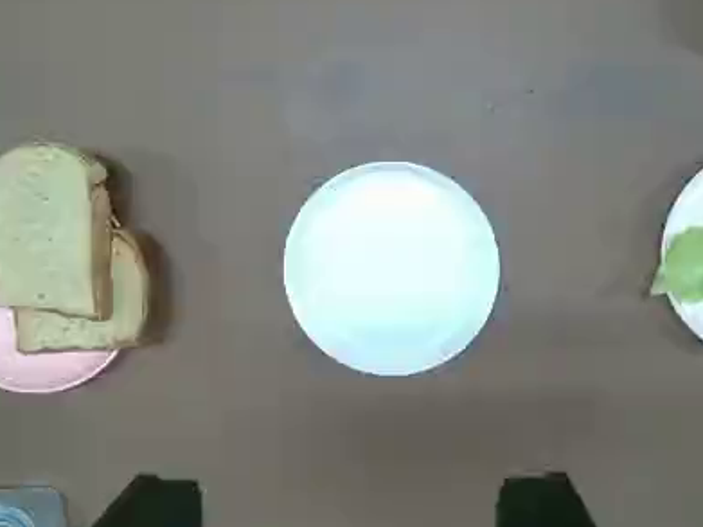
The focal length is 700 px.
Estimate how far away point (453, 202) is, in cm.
59.6
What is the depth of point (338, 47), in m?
0.597
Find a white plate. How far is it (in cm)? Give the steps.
Position in the image: (391, 272)
Edge pixels: (284, 268), (498, 268)
Apparent size = 498 - 284 = 214 px
Actual size ≈ 18.4 cm
Depth = focal length × actual size / apparent size = 700 × 18.4 / 214 = 60.2 cm
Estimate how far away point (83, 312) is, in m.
0.579
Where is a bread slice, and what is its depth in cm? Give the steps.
Position in the image: (47, 218)
Edge pixels: (49, 144), (49, 308)
Apparent size = 308 - 144 = 164 px
Actual size ≈ 13.7 cm
Depth = focal length × actual size / apparent size = 700 × 13.7 / 164 = 58.5 cm
